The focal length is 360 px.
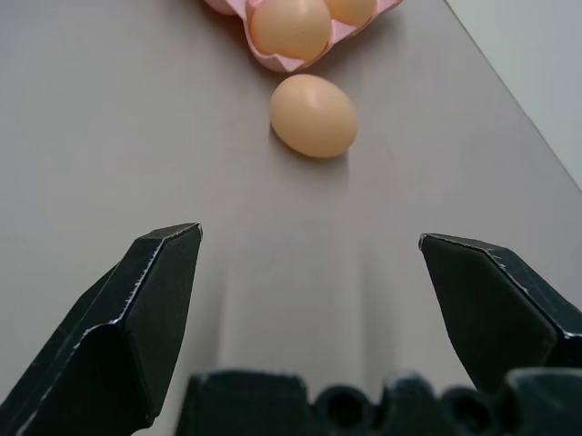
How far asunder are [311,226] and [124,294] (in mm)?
123

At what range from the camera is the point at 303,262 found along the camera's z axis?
16.7 cm

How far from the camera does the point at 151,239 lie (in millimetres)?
75

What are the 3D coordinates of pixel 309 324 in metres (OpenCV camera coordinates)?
(0.010, 0.047, 0.157)

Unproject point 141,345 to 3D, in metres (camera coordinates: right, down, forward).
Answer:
(-0.025, 0.022, 0.061)

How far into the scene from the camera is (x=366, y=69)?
0.227 m

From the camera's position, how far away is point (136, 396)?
0.204 ft

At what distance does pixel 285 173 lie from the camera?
18.5 centimetres

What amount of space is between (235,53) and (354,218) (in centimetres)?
11.8

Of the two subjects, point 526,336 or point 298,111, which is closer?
point 526,336

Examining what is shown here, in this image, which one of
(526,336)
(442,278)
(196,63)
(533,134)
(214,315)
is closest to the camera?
(526,336)

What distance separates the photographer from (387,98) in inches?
8.85

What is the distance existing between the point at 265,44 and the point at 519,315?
169 millimetres

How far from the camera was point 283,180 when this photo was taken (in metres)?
0.184

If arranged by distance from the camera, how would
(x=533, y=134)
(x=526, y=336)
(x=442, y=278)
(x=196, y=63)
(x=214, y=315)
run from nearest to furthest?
1. (x=526, y=336)
2. (x=442, y=278)
3. (x=214, y=315)
4. (x=196, y=63)
5. (x=533, y=134)

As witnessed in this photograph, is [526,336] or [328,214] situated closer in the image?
[526,336]

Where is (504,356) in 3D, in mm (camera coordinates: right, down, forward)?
(41, 26, 67)

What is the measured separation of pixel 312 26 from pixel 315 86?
0.034 m

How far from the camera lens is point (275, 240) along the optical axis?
16.8cm

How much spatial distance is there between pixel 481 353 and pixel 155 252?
0.069m

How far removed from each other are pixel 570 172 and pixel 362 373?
0.230 meters

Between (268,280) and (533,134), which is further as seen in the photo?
(533,134)

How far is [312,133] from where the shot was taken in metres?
0.169
